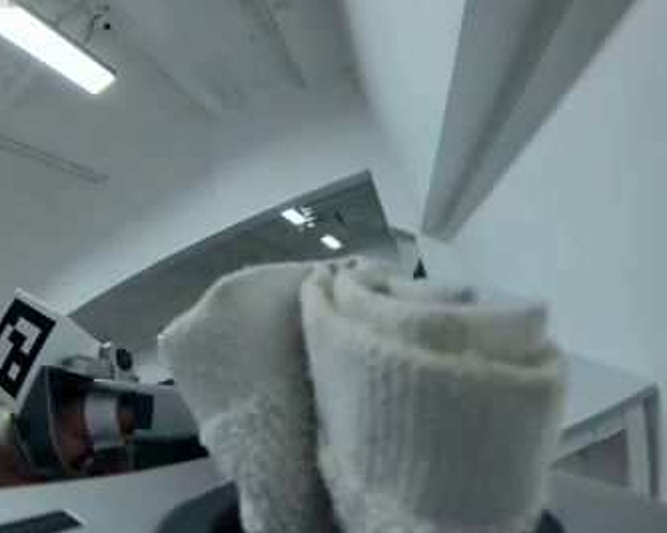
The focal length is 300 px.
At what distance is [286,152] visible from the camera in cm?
254.3

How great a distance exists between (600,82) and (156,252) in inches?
127.16

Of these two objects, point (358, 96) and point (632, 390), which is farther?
point (358, 96)

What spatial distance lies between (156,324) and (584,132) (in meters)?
6.674

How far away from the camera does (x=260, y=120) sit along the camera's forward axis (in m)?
2.662

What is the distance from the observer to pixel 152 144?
2958 mm

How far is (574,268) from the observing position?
2.016 ft

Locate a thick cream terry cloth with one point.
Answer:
[398,414]

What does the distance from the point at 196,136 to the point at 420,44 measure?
2.774 metres

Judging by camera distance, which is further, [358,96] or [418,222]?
[358,96]

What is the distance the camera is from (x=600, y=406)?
1.338 ft

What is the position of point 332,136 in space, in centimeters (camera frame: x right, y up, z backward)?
(-2.2, 109.7, -245.7)

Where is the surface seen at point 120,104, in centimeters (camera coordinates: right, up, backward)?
(-193.5, 146.5, -231.0)

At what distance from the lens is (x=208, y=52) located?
2.162 meters

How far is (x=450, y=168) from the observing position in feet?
3.561

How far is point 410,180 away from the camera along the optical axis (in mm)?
1717

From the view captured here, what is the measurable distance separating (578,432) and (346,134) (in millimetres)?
2495
